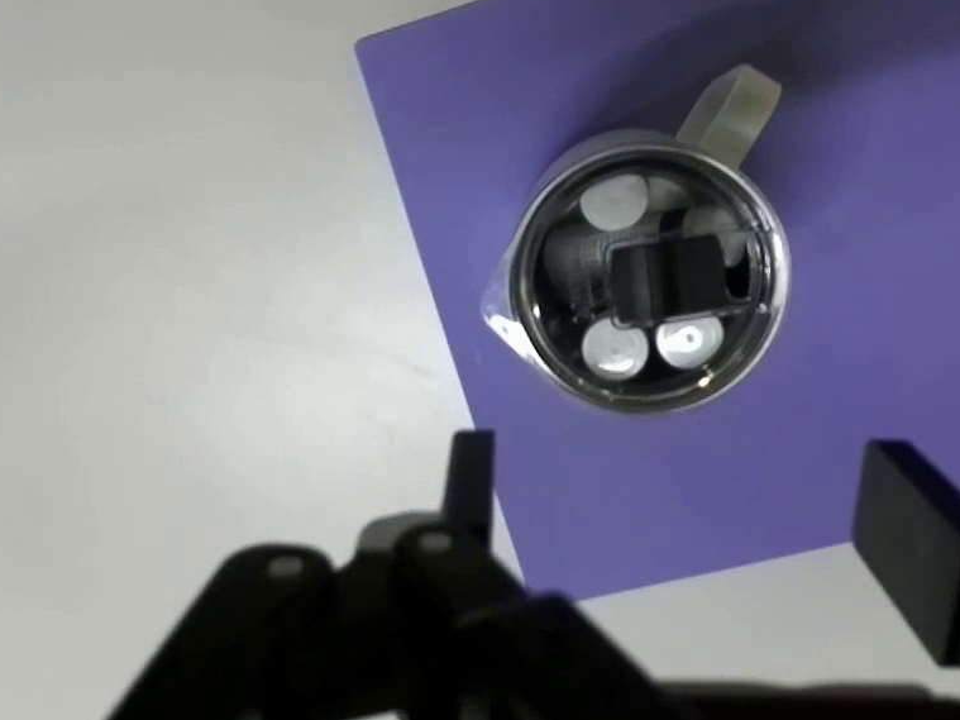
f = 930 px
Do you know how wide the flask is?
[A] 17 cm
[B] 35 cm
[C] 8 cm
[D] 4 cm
[C] 8 cm
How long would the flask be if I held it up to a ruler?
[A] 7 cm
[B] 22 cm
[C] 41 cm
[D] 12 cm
[D] 12 cm
